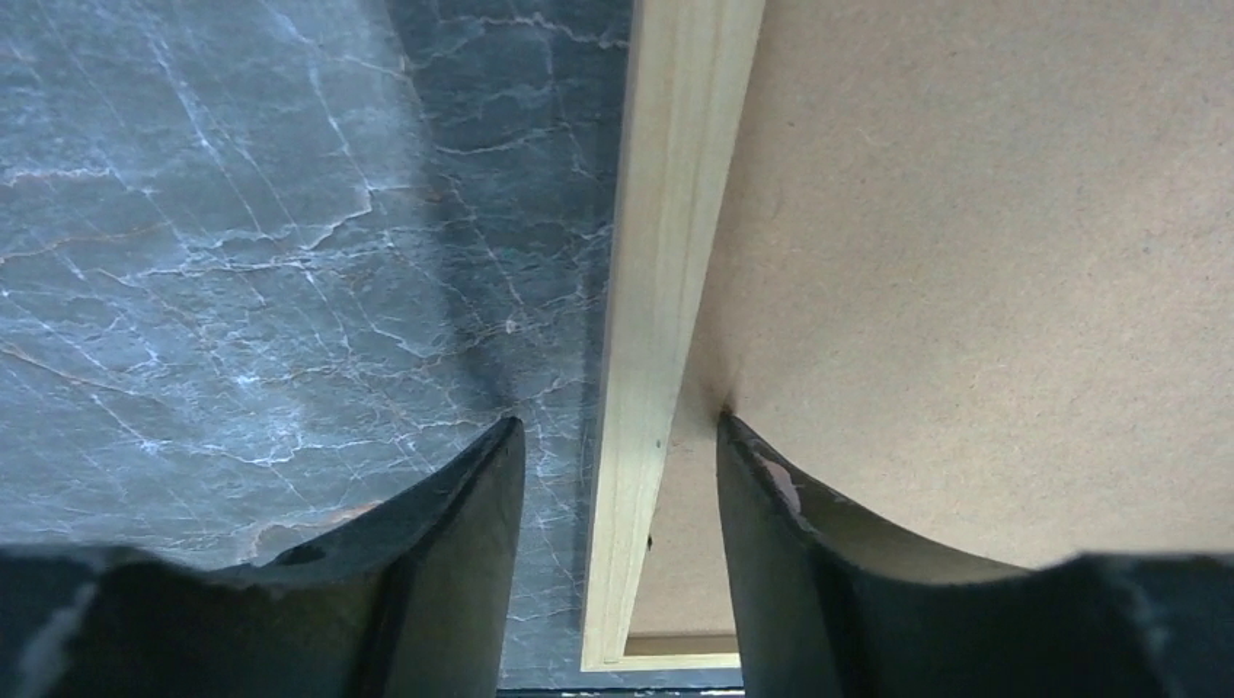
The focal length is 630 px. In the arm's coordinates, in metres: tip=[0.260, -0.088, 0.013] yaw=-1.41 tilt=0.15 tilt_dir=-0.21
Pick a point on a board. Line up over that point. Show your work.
Board: pixel (990, 247)
Where the gripper would land: (619, 429)
Offset right in the image: about 0.070 m
Offset up in the image: about 0.049 m
Image right, in the arm's axes = (cos(yaw), sin(yaw)) = (cos(-1.41), sin(-1.41)) = (0.160, -0.987)
Image up, in the arm's axes = (-sin(yaw), cos(yaw)) = (0.987, 0.160)
Move = offset right * image right + offset up * image up = 0.070 * (0.160, -0.987) + 0.049 * (0.987, 0.160) = (0.060, -0.061) m
Goal = tip + move = (0.260, -0.088) + (0.060, -0.061) = (0.320, -0.149) m
Length of the move = sqrt(0.060^2 + (-0.061)^2) = 0.086 m
Lined up before the move (within 0.02 m)? 0.086 >= 0.02, so no
